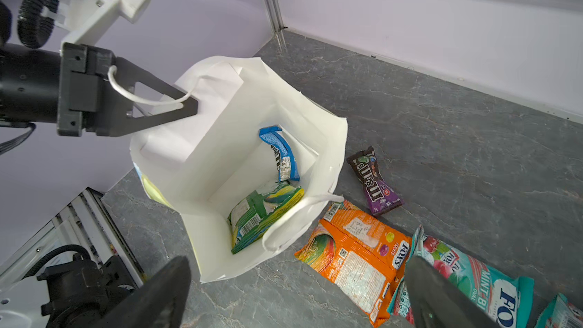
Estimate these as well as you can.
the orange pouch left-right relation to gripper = right
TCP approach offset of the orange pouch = 19.3 centimeters
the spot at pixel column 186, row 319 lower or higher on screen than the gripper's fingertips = lower
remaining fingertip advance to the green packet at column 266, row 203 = 23.3 centimeters
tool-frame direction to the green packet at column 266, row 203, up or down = down
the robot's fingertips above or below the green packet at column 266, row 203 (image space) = below
